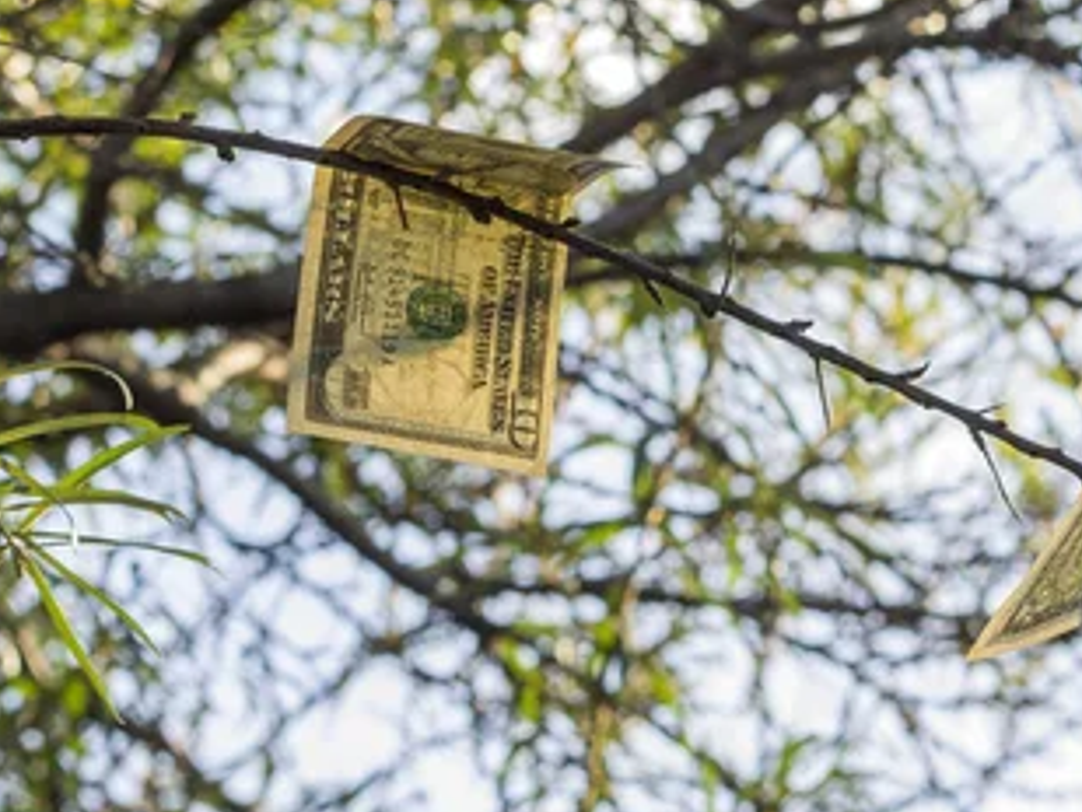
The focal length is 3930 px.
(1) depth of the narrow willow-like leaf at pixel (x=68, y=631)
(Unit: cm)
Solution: 100.9 cm
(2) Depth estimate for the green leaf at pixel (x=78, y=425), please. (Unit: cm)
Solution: 103.2 cm
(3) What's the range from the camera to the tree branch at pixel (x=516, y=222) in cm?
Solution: 101.0 cm
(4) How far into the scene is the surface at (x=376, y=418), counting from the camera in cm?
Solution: 106.4 cm
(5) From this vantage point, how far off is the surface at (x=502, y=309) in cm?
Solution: 107.8 cm
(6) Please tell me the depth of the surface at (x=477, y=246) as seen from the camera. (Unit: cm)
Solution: 106.1 cm
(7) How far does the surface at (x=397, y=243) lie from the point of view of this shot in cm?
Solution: 105.9 cm
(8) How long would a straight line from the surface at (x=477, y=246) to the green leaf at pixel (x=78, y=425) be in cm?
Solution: 11.9 cm
